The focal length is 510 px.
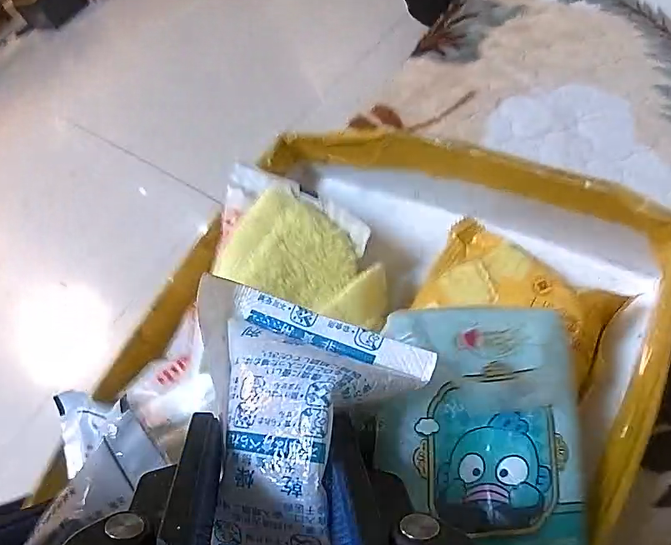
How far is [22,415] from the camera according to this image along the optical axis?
80.3 centimetres

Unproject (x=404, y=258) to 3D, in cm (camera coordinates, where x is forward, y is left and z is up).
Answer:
(21.9, -3.0, 0.6)

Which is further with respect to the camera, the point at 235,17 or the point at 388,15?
the point at 235,17

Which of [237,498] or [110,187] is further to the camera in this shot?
[110,187]

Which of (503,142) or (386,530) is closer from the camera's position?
(386,530)

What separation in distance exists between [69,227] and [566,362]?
1.143 meters

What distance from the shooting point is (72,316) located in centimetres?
89.2

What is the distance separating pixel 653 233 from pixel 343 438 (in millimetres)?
128

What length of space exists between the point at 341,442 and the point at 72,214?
114.8 centimetres

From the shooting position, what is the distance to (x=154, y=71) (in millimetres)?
1316

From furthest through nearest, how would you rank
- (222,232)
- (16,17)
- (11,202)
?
(16,17), (11,202), (222,232)

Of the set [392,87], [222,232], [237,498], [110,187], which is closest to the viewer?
[237,498]

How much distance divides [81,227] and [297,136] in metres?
0.968

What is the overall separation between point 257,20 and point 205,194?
2.086ft

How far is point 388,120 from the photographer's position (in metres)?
0.281

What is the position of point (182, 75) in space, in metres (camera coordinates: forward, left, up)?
(1.237, 0.385, 0.524)

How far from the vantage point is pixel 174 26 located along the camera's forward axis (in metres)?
1.457

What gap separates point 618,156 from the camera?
21.3cm

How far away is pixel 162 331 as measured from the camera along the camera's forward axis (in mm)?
208

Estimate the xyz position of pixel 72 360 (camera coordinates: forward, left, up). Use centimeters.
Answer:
(83.4, 47.4, -15.6)

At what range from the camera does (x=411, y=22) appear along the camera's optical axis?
40.89 inches

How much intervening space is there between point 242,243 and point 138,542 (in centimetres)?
13.3

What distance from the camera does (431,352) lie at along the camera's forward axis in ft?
0.391
